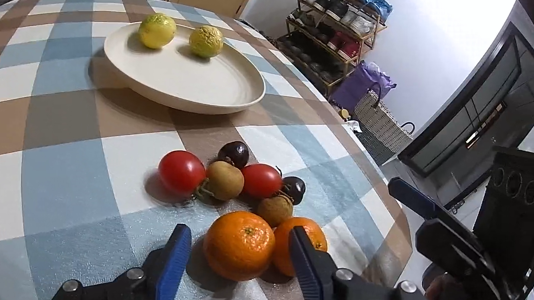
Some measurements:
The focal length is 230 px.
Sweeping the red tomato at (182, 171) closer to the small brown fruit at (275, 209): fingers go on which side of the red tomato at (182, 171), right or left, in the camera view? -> left
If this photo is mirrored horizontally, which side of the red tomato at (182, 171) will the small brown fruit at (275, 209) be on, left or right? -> left
